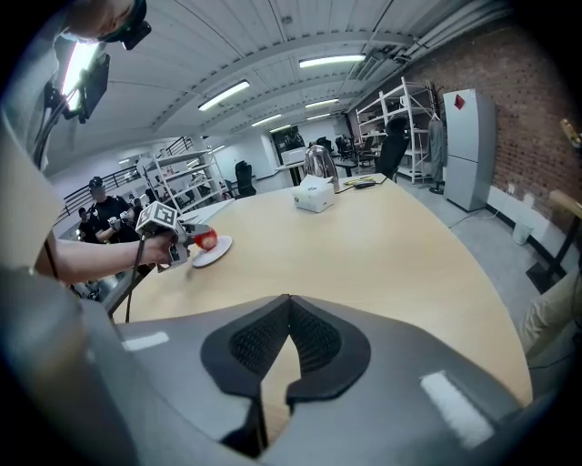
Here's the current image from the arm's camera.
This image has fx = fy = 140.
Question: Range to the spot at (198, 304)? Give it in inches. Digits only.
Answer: 9.5

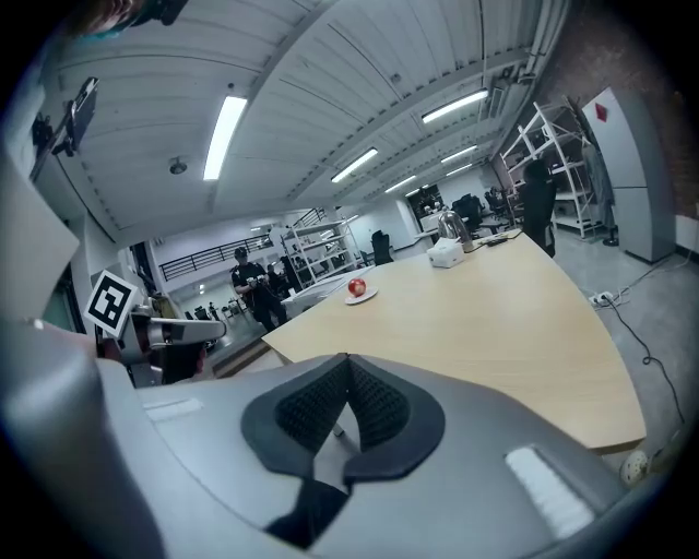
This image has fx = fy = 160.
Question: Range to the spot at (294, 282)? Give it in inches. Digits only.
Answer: 160.8

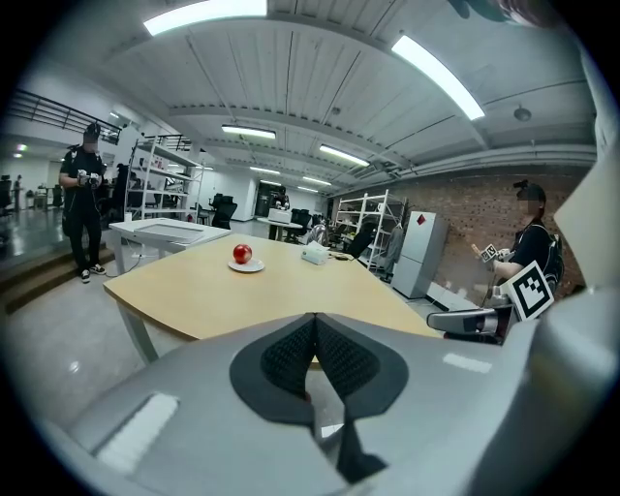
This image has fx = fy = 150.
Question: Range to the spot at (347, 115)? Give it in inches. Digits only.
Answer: 79.8

